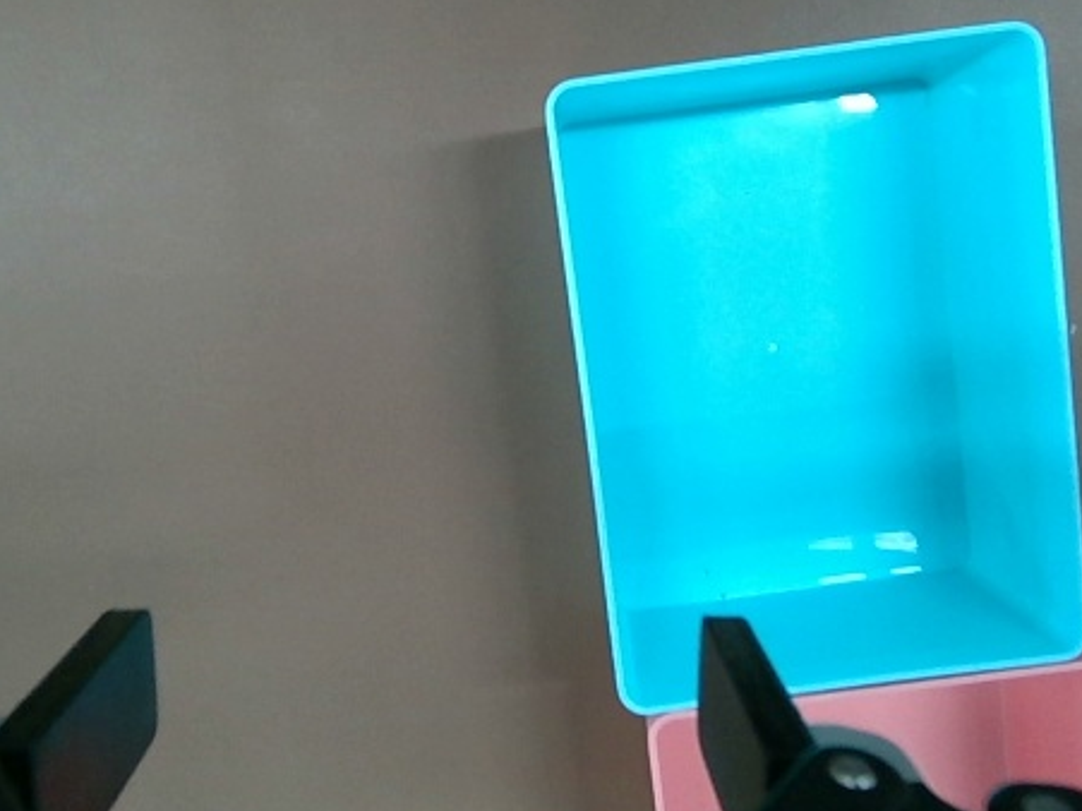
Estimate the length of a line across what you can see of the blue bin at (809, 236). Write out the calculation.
True size: about 25.3 cm
Edge pixels: (584, 398), (1067, 338)
Apparent size = sqrt((1067 - 584)^2 + (398 - 338)^2) = 487 px
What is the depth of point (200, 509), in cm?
56.1
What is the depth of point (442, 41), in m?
0.541
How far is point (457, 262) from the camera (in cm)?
55.1
